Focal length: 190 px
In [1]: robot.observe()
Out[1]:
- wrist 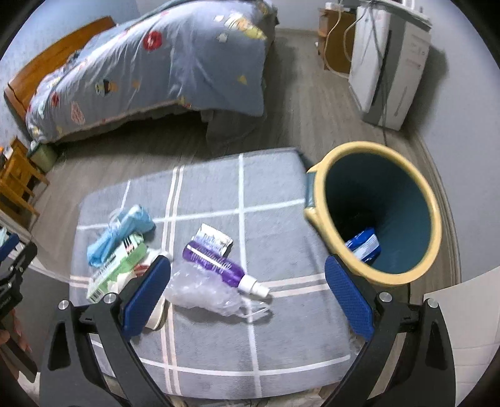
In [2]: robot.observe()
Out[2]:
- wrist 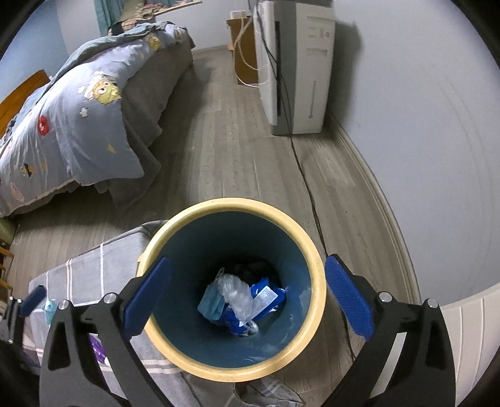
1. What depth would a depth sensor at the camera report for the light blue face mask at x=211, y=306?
36.8 cm
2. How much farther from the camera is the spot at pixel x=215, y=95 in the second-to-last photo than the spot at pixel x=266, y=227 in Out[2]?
19.1 cm
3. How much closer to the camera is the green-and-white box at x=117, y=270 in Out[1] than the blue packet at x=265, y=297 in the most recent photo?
15.2 cm
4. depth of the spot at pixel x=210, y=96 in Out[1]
49.1 cm
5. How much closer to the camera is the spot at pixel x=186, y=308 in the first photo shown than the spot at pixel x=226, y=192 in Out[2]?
40.4 cm
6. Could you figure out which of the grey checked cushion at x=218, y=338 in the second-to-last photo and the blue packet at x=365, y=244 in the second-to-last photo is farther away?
the blue packet
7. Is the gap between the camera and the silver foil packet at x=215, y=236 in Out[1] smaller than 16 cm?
no
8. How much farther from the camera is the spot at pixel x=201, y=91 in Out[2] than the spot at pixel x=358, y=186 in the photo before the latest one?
76.1 cm
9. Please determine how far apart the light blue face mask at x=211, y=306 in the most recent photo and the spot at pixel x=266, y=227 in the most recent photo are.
22.2 cm
